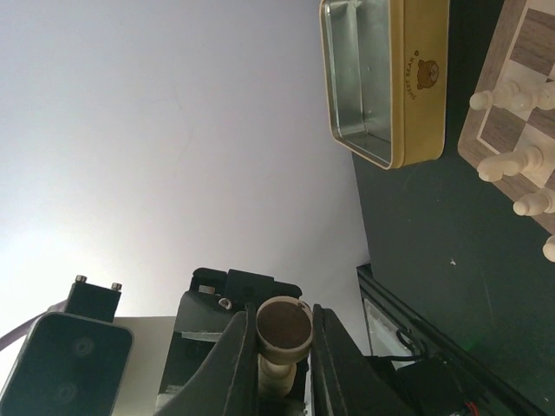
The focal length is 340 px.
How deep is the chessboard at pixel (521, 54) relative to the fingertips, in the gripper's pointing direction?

6.4 inches

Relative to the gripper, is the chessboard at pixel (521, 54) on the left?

no

